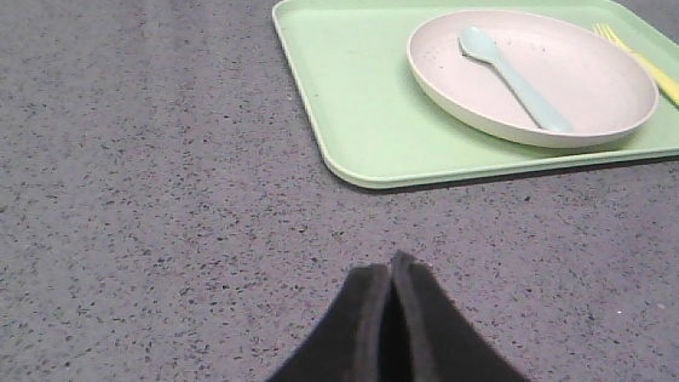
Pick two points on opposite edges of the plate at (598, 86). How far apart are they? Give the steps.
Real size ~ 19.2 cm
Edge pixels: (407, 48), (654, 110)
Size in the image = sqrt((654 - 407)**2 + (110 - 48)**2) = 255 px
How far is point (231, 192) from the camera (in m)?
0.357
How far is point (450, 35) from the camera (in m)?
0.530
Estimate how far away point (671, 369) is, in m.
0.297
